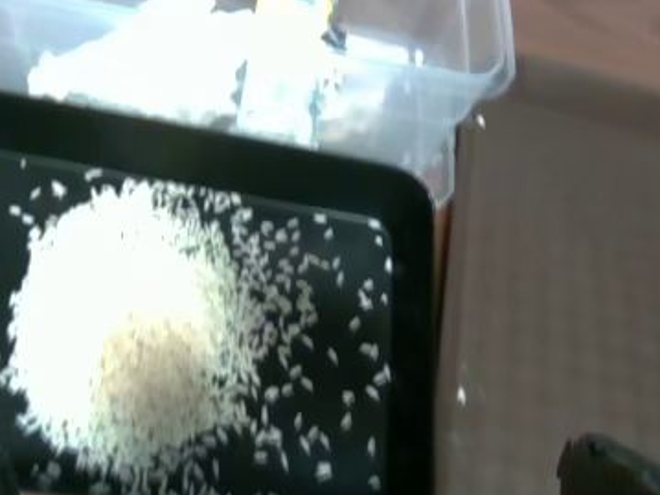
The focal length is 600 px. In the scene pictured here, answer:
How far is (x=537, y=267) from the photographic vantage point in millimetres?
363

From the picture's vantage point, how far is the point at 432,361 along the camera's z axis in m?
0.286

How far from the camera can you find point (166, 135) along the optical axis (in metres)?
0.317

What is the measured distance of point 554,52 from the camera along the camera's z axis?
1.548ft

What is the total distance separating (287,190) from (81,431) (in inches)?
6.54

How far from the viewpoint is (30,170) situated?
0.322 meters

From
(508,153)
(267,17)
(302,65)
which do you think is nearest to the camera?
(302,65)

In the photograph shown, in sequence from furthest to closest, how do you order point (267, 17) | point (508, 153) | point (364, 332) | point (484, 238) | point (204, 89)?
point (508, 153) > point (484, 238) > point (267, 17) > point (364, 332) > point (204, 89)

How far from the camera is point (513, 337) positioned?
0.336 m

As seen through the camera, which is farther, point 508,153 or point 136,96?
point 508,153

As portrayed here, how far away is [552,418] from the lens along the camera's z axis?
12.46 inches

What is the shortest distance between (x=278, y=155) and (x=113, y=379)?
0.472 feet

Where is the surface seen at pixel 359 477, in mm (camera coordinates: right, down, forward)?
(13, 108, 280)

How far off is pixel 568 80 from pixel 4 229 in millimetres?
389

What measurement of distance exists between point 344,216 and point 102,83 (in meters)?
0.151

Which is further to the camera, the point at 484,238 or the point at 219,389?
the point at 484,238

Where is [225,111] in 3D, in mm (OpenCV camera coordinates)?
(-55, -71, 311)

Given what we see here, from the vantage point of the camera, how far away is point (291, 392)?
292mm

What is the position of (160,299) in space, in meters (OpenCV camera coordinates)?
(-0.087, 0.026, 0.300)

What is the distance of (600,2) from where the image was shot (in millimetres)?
516

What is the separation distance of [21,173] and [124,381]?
0.446ft

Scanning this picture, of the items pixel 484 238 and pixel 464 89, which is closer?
pixel 464 89

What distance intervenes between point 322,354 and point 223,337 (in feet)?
0.168
